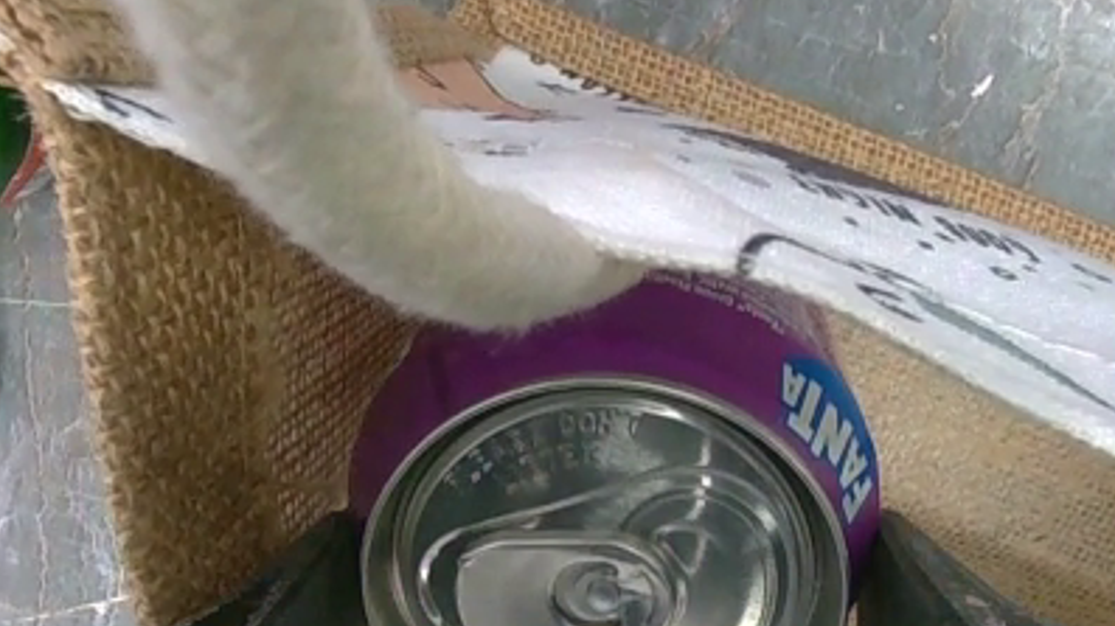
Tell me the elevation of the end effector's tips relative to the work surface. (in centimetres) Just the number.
10.5
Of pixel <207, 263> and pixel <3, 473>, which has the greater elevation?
pixel <207, 263>
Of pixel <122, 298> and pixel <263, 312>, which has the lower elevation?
pixel <263, 312>
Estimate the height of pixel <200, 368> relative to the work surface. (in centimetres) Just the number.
13.4
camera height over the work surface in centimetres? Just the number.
23.8
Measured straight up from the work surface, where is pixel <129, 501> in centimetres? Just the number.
14.5
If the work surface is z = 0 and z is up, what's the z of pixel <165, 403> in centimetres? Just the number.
13.9
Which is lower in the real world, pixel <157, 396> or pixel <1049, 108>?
pixel <1049, 108>
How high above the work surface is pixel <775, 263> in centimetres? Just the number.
13.7
